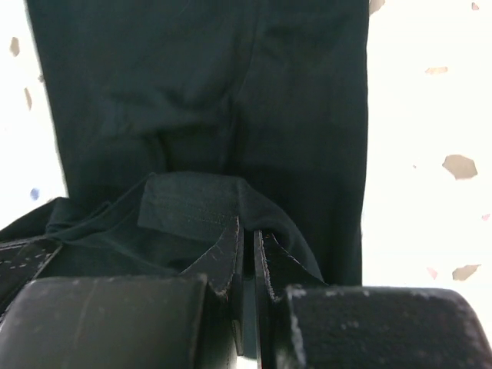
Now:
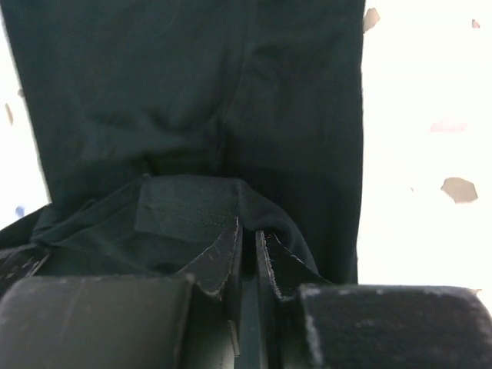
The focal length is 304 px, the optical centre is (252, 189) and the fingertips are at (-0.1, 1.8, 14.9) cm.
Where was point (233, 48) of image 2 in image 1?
[245, 30]
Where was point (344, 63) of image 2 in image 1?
[350, 44]
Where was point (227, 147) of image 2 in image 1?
[237, 129]
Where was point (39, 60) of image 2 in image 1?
[60, 45]
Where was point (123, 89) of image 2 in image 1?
[140, 71]
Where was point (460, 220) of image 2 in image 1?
[461, 196]
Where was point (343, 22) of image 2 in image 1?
[350, 5]
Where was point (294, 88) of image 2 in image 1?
[303, 66]
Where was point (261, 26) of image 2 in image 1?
[273, 7]
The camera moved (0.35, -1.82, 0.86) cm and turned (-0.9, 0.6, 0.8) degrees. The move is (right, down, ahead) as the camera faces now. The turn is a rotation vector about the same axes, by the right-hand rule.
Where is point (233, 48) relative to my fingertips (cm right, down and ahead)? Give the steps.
In image 1: (245, 30)
Lens distortion: small
With the camera's turn undone = (245, 30) rotated by (0.9, -0.6, -0.8) degrees = (239, 24)
Parallax in y = 24 − 48 = -24 px
Pixels from centre = 24 − 189 = -165 px
Depth = (focal length × move down − pixels from centre × move ahead) / parallax = (304 × (-1.82) − (-165) × 0.86) / (-24) = (-553.28 − (-141.9)) / (-24) = -411.38 / (-24) = 17.1 cm
Right of the camera = (x − centre x) × depth / focal length = (233 − 252) × 17.1 / 304 = -1.1 cm
Down from the camera = (y − centre y) × depth / focal length = (48 − 189) × 17.1 / 304 = -7.9 cm
From the fingertips = (right, down, depth) − fingertips = (-1.1, -7.9, 17.1) − (-0.1, 1.8, 14.9) = (-1.0, -9.7, 2.2) cm
Between the fingers? no
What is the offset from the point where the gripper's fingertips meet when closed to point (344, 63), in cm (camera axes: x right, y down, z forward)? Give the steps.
In image 1: (350, 44)
Lens distortion: small
With the camera's turn undone = (350, 44) rotated by (0.9, -0.6, -0.8) degrees = (345, 37)
Parallax in y = 37 − 63 = -26 px
Pixels from centre = 37 − 189 = -152 px
Depth = (focal length × move down − pixels from centre × move ahead) / parallax = (304 × (-1.82) − (-152) × 0.86) / (-26) = (-553.28 − (-130.72)) / (-26) = -422.56 / (-26) = 16.3 cm
Right of the camera = (x − centre x) × depth / focal length = (344 − 252) × 16.3 / 304 = 4.9 cm
Down from the camera = (y − centre y) × depth / focal length = (63 − 189) × 16.3 / 304 = -6.8 cm
From the fingertips = (right, down, depth) − fingertips = (4.9, -6.8, 16.3) − (-0.1, 1.8, 14.9) = (5.0, -8.6, 1.4) cm
Between the fingers? no
